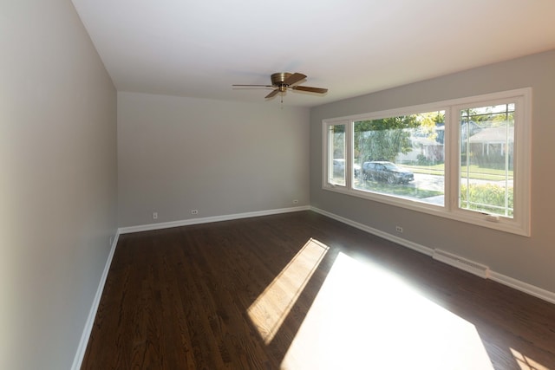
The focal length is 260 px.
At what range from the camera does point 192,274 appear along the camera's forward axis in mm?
3223

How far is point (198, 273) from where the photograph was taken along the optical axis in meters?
3.25

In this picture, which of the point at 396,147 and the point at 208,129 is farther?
the point at 208,129

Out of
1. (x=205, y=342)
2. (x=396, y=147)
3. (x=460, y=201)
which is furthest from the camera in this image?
(x=396, y=147)

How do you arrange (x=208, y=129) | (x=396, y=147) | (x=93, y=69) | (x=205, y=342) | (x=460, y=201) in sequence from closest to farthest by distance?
(x=205, y=342) → (x=93, y=69) → (x=460, y=201) → (x=396, y=147) → (x=208, y=129)

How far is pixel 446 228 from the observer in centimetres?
360

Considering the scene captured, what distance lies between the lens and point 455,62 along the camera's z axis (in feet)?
9.92

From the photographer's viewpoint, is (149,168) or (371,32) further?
(149,168)

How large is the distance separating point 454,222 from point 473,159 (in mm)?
840

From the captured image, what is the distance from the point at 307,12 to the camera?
201cm

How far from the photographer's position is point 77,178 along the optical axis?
2.00 metres

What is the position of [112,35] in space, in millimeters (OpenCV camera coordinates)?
(-1499, -1354, 2389)

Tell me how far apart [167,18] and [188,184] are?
3.53m

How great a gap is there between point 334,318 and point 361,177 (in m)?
3.33

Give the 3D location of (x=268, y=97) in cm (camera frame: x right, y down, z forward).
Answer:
(-13, -122, 367)

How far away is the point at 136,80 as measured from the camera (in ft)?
12.5

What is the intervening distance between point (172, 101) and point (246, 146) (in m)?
1.69

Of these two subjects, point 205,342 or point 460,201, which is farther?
point 460,201

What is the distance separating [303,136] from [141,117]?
11.5ft

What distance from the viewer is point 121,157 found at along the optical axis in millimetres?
4652

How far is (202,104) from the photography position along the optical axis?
5.21 m

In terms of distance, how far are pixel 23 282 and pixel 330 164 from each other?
5.46 m

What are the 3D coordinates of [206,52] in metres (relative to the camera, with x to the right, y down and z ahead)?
(-0.74, -1.38, 2.75)
